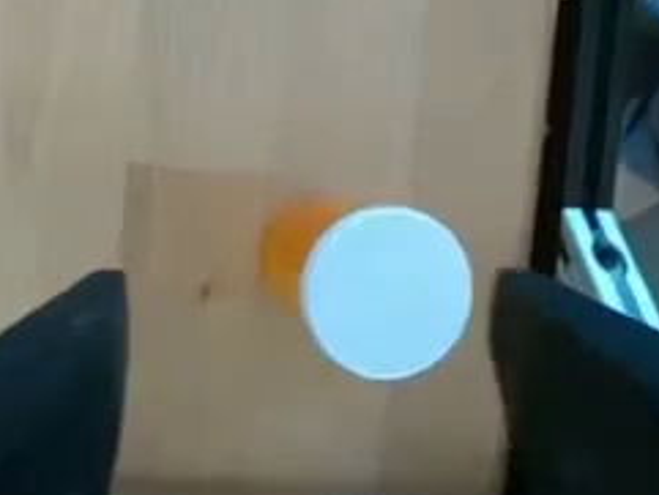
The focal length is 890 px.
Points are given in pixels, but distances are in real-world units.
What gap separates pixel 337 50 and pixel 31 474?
241mm

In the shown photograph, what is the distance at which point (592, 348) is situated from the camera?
0.09 meters

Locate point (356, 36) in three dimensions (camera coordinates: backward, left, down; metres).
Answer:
(-0.294, -0.009, -0.070)

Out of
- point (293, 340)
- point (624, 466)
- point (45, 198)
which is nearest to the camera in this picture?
point (624, 466)

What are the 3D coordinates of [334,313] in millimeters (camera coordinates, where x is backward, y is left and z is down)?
(-235, -1, 17)

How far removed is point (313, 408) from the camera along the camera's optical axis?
0.31 metres

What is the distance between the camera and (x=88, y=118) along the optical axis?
0.27 m

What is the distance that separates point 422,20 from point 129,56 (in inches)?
3.98

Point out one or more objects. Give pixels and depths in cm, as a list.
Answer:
- orange medicine bottle (384, 291): 24.1 cm

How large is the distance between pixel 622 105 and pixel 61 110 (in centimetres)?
19.8

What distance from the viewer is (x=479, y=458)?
33.0 cm

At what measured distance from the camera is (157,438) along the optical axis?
0.945 feet

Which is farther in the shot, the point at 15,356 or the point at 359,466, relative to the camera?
the point at 359,466

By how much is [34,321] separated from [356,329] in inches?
6.16

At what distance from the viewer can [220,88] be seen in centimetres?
28.0

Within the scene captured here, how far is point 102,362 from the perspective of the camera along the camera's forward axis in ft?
0.29

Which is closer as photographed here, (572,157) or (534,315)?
(534,315)

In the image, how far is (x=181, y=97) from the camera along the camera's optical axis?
0.905ft
